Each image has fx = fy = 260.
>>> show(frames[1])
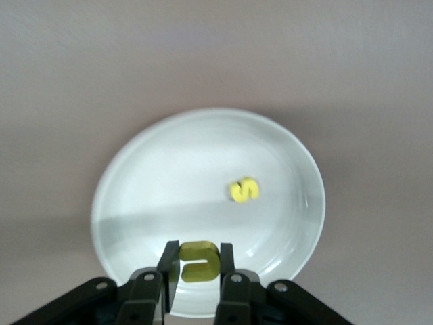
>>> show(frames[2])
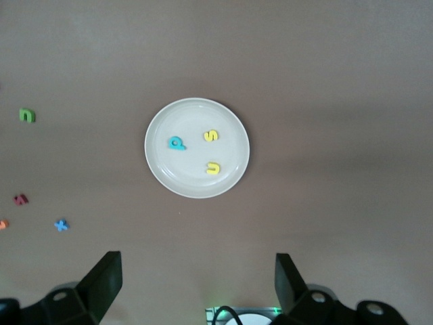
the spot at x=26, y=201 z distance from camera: 23 in
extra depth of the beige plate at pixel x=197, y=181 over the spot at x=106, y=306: 16 in
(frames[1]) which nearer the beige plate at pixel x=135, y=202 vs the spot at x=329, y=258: the beige plate at pixel x=135, y=202
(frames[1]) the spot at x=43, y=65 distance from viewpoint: 7 in
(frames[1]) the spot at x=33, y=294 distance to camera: 10 in
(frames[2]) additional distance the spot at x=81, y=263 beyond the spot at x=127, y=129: 5 in
